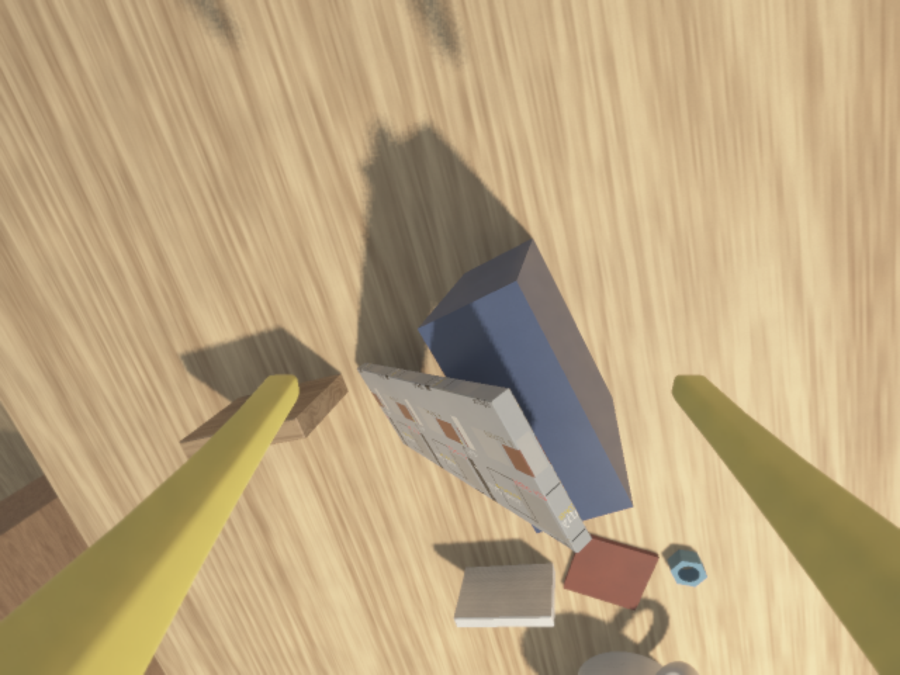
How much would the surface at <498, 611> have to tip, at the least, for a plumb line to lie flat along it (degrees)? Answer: 3°
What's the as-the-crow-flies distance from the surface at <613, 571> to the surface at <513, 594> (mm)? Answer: 70 mm
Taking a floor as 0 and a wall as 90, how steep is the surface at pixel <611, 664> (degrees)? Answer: 85°
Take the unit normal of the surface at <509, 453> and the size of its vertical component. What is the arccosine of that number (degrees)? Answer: 48°
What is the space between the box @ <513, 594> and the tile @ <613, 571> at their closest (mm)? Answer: 8 mm
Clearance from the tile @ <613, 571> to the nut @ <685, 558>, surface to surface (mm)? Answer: 6 mm
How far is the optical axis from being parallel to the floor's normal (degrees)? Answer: 24°
